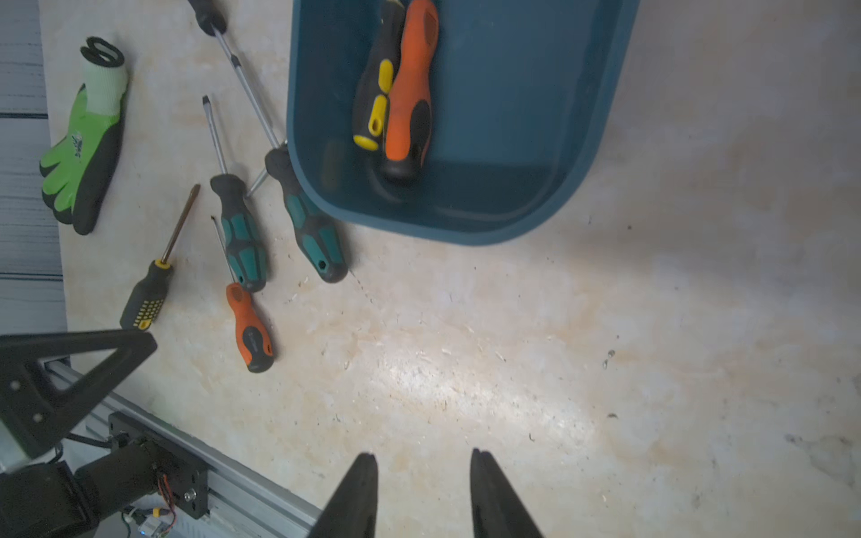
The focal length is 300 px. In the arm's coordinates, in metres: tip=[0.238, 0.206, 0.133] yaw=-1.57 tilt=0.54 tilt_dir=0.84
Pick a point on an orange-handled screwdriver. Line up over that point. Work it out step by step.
Orange-handled screwdriver: pixel (408, 135)
Where the gripper would land: (500, 345)
Gap right in the picture ≈ -0.054 m
Gap up in the picture ≈ 0.125 m
Picture right, in the arm's axes = (cos(yaw), sin(yaw)) = (cos(-1.57), sin(-1.57)) = (0.001, -1.000)
Picture up, in the arm's axes = (-sin(yaw), cos(yaw)) = (1.000, 0.001)
Move = gap right · picture right + gap up · picture up = -0.054 · (0.001, -1.000) + 0.125 · (1.000, 0.001) = (0.125, 0.054) m
Target = tip + move = (0.238, 0.206) + (0.125, 0.054) = (0.363, 0.260) m
Distance to move = √(0.125² + 0.054²) = 0.136 m
Lined up to begin with (within 0.02 m)? 0.136 ≥ 0.02, so no
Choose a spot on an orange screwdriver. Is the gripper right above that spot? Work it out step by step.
Orange screwdriver: pixel (252, 335)
Where the gripper would land: (500, 345)
Gap right in the picture ≈ -0.217 m
Gap up in the picture ≈ -0.012 m, ignoring height (the point only appears above the landing spot because of the viewpoint)
Picture right, in the arm's axes = (cos(yaw), sin(yaw)) = (cos(-1.57), sin(-1.57)) = (0.001, -1.000)
Picture up, in the arm's axes = (-sin(yaw), cos(yaw)) = (1.000, 0.001)
Move = gap right · picture right + gap up · picture up = -0.217 · (0.001, -1.000) + (-0.012) · (1.000, 0.001) = (-0.012, 0.217) m
Target = tip + move = (0.238, 0.206) + (-0.012, 0.217) = (0.226, 0.423) m
Distance to move = √((-0.012)² + 0.217²) = 0.217 m
Lined up (within 0.02 m)? 0.217 ≥ 0.02, so no
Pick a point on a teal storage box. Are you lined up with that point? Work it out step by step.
Teal storage box: pixel (527, 60)
Where the gripper would land: (500, 345)
Gap right in the picture ≈ 0.011 m
Gap up in the picture ≈ 0.165 m
Picture right, in the arm's axes = (cos(yaw), sin(yaw)) = (cos(-1.57), sin(-1.57)) = (0.001, -1.000)
Picture up, in the arm's axes = (-sin(yaw), cos(yaw)) = (1.000, 0.001)
Move = gap right · picture right + gap up · picture up = 0.011 · (0.001, -1.000) + 0.165 · (1.000, 0.001) = (0.165, -0.011) m
Target = tip + move = (0.238, 0.206) + (0.165, -0.011) = (0.403, 0.195) m
Distance to move = √(0.165² + (-0.011)²) = 0.165 m
Lined up (within 0.02 m)? 0.165 ≥ 0.02, so no
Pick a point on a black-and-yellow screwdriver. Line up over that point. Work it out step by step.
Black-and-yellow screwdriver: pixel (148, 296)
Where the gripper would land: (500, 345)
Gap right in the picture ≈ -0.380 m
Gap up in the picture ≈ 0.011 m
Picture right, in the arm's axes = (cos(yaw), sin(yaw)) = (cos(-1.57), sin(-1.57)) = (0.001, -1.000)
Picture up, in the arm's axes = (-sin(yaw), cos(yaw)) = (1.000, 0.001)
Move = gap right · picture right + gap up · picture up = -0.380 · (0.001, -1.000) + 0.011 · (1.000, 0.001) = (0.011, 0.380) m
Target = tip + move = (0.238, 0.206) + (0.011, 0.380) = (0.249, 0.586) m
Distance to move = √(0.011² + 0.380²) = 0.380 m
Lined up to begin with (within 0.02 m)? 0.380 ≥ 0.02, so no
